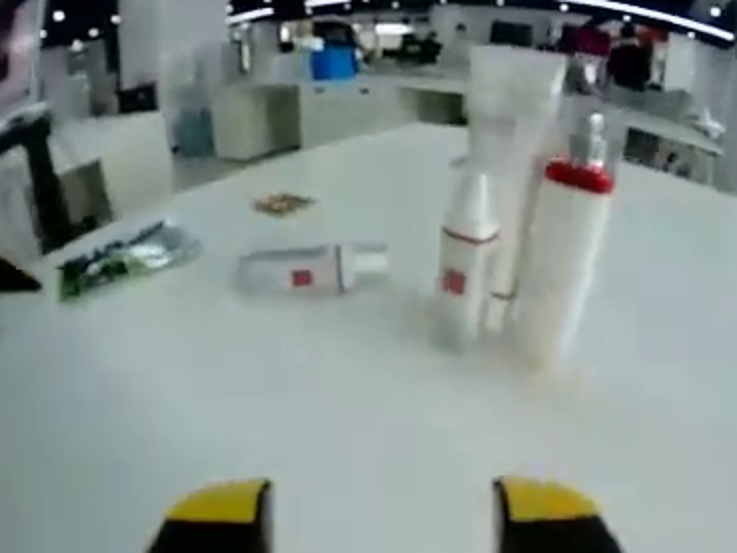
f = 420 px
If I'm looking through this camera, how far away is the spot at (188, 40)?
About 3.66 meters.
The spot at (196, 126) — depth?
About 3.98 meters.
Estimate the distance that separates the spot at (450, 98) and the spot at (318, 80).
About 1.01 meters.
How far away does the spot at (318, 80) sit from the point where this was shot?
About 2.79 meters.
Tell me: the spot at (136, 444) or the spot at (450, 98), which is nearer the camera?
The spot at (136, 444).
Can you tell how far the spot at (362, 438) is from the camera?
About 0.21 meters.
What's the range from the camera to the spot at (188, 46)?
About 3.69 meters.
